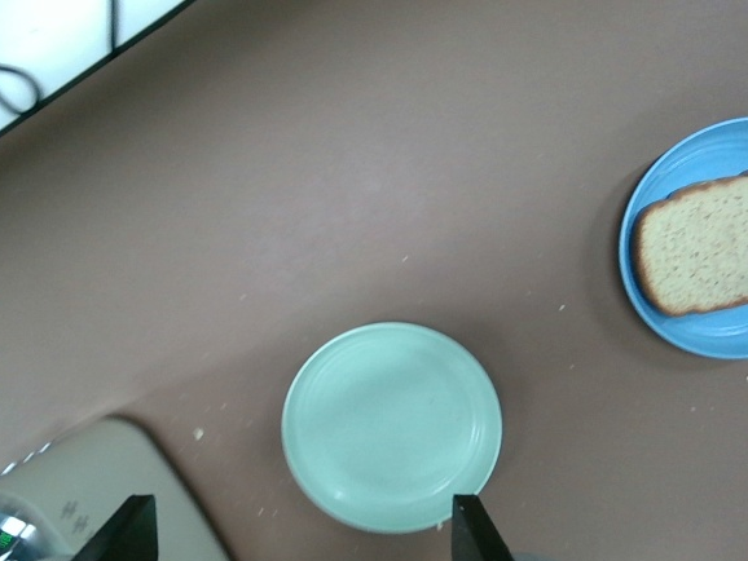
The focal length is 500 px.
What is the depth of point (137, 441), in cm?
47.3
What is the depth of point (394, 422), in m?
0.47
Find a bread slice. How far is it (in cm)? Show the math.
Pixel: (691, 233)
Edge pixels: (689, 186), (689, 313)
Span in the image = 313 − 186 = 127 px
Actual span ≈ 10.6 cm
Depth = focal length × actual span ÷ span in the image = 500 × 10.6 ÷ 127 = 41.7 cm
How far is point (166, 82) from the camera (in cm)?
45.6
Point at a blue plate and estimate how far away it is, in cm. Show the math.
Pixel: (392, 412)
Edge pixels: (310, 497), (472, 357)
Span in the image = √((472 − 310)² + (497 − 357)²) = 214 px
Actual span ≈ 20.0 cm
Depth = focal length × actual span ÷ span in the image = 500 × 20.0 ÷ 214 = 46.7 cm
